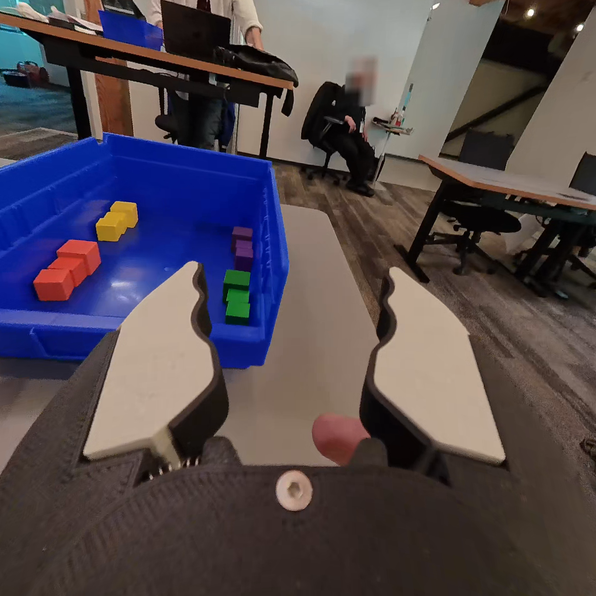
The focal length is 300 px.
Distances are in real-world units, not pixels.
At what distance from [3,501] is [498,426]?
3.78 inches

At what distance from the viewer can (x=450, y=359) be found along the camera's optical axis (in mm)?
82

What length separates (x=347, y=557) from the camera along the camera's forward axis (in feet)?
0.149

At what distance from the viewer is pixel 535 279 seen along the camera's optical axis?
8.626 ft

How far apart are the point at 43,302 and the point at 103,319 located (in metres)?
0.118

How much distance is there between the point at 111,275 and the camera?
0.299 m

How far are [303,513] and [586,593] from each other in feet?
0.137

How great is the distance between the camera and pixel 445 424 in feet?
0.219

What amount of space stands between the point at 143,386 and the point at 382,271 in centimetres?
224.7

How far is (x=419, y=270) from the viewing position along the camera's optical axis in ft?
7.438

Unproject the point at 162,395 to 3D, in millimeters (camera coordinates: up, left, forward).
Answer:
(-22, 32, 71)

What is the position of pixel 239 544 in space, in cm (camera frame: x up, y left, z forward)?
(-3.6, 0.9, 4.6)

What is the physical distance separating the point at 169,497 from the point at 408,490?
0.131 feet

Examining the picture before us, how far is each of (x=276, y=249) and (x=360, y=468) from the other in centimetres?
17.6

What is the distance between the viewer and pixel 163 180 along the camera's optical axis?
0.394 meters

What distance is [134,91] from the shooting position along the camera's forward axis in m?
3.237

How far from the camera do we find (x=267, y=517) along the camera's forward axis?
0.161 feet

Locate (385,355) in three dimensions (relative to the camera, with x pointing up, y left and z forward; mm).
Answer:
(-15, -24, 82)
